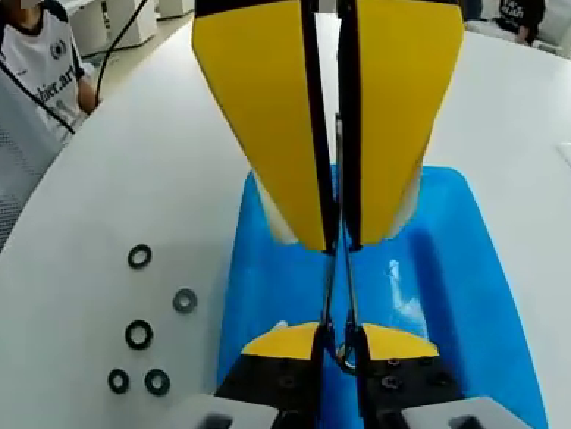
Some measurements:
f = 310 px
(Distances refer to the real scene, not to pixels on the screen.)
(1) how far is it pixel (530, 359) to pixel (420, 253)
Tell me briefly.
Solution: Around 10.3 cm.
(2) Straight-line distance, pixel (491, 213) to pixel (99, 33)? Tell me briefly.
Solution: Approximately 386.8 cm.
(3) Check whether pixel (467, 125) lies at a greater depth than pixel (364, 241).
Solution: Yes
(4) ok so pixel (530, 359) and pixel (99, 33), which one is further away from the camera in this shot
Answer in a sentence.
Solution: I think pixel (99, 33).
